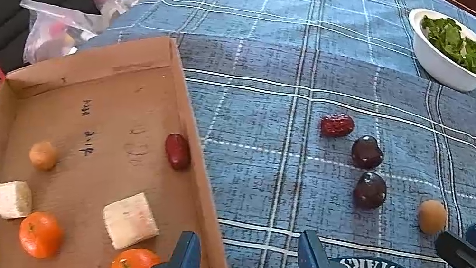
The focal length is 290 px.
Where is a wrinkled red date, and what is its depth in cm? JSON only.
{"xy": [337, 125], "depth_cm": 24.7}
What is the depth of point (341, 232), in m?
0.211
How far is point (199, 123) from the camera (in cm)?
26.3
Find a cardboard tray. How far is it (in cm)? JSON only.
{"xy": [148, 177], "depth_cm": 22.4}
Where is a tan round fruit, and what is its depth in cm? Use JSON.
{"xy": [432, 216], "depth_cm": 19.9}
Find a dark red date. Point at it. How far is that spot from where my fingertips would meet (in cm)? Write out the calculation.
Where the fingertips would meet: pixel (247, 239), depth: about 13.1 cm
Dark red date: pixel (177, 151), depth: about 22.5 cm
Ahead = object depth - fingertip depth = 22.5 - 13.1 = 9.4 cm
Right of the fingertips: about -5.5 cm
Down from the fingertips: about -4.4 cm
Distance = sqrt(ahead^2 + right^2 + down^2) = sqrt(9.4^2 + (-5.5)^2 + (-4.4)^2) = 11.7 cm
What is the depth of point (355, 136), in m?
0.262
